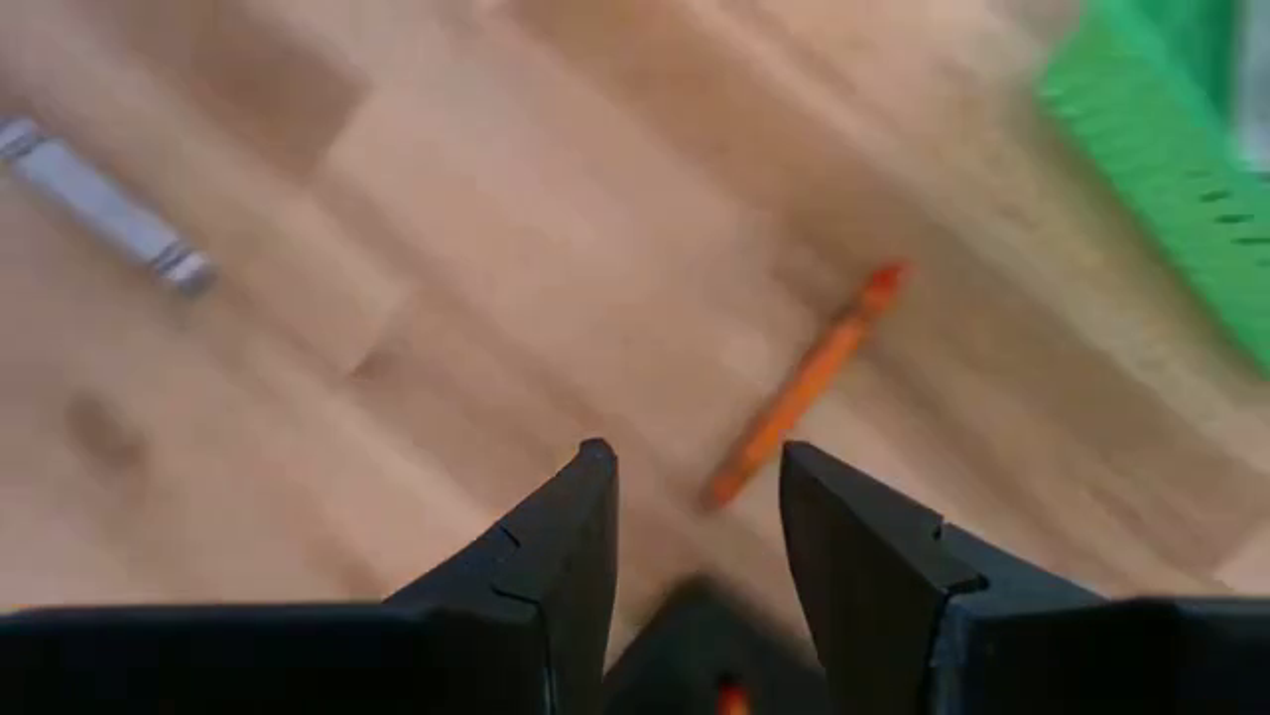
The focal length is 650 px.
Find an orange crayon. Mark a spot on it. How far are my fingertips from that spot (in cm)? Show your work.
Where the fingertips would meet: at (710, 466), depth: about 10.9 cm
Orange crayon: at (806, 384), depth: about 20.4 cm
Ahead = object depth - fingertip depth = 20.4 - 10.9 = 9.5 cm
Right of the fingertips: about 4.0 cm
Down from the fingertips: about -1.0 cm
Distance = sqrt(ahead^2 + right^2 + down^2) = sqrt(9.5^2 + 4.0^2 + (-1.0)^2) = 10.4 cm
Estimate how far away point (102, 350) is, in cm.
21.9
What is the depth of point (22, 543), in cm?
22.7
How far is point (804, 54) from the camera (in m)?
0.196
